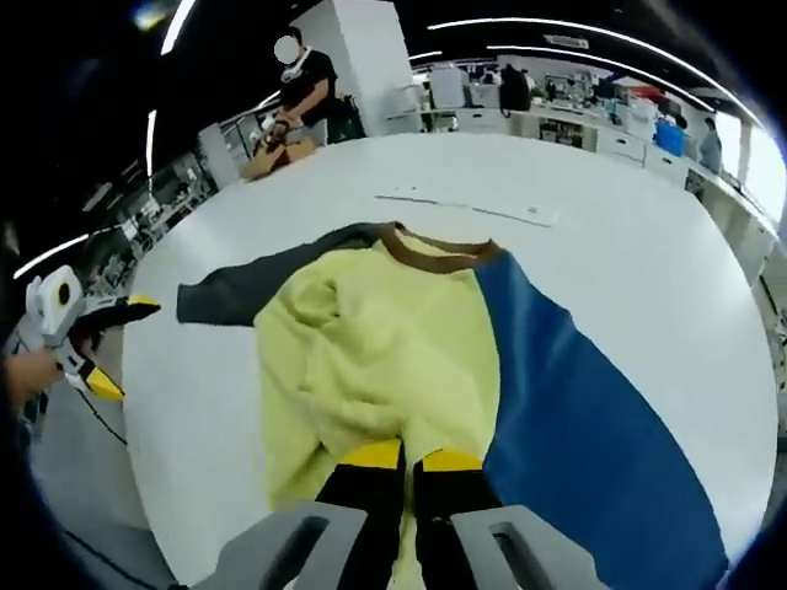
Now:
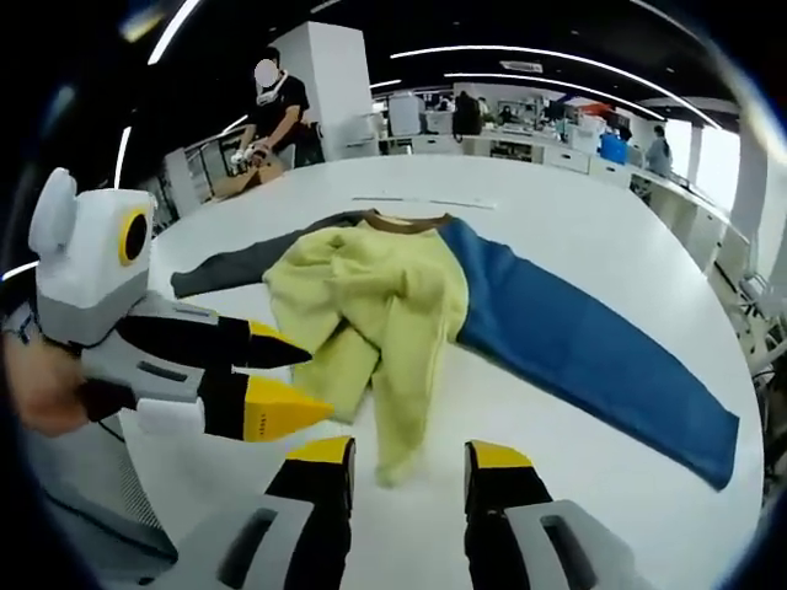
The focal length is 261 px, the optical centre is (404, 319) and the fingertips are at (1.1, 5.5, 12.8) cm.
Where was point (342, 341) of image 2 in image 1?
[326, 466]
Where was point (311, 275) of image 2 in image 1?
[303, 340]
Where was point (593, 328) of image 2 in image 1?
[648, 475]
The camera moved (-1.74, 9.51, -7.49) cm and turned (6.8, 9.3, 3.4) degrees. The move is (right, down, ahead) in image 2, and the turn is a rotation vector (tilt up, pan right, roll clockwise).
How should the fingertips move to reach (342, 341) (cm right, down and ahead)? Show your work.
Same point in image 1: (326, 466)
Lens distortion: too large to triangulate
Estimated depth ≈ 19.5 cm
Right of the camera = (x − centre x) × depth / focal length = (342 − 404) × 19.5 / 261 = -4.6 cm
Down from the camera = (y − centre y) × depth / focal length = (341 − 319) × 19.5 / 261 = 1.6 cm
From the fingertips = (right, down, depth) − fingertips = (-4.6, 1.6, 19.5) − (1.1, 5.5, 12.8) = (-5.7, -3.9, 6.7) cm
Is that point where the fingertips would close? no
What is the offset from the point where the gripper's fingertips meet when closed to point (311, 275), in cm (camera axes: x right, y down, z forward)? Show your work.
Same point in image 1: (303, 340)
Lens distortion: small
With the camera's turn undone = (303, 340) rotated by (-6.8, -9.3, -3.4) degrees = (251, 383)
Parallax in y = 383 − 275 = 108 px
Pixels from centre = 383 − 319 = 64 px
Depth = (focal length × move down − pixels from centre × move ahead) / parallax = (261 × 9.51 − 64 × (-7.49)) / 108 = (2482.11 − (-479.36)) / 108 = 2961.47 / 108 = 27.4 cm
Right of the camera ≈ -10.3 cm
Down from the camera ≈ -4.9 cm
From the fingertips = (right, down, depth) − fingertips = (-10.3, -4.9, 27.4) − (1.1, 5.5, 12.8) = (-11.4, -10.4, 14.6) cm
Is that point where the fingertips would close? no
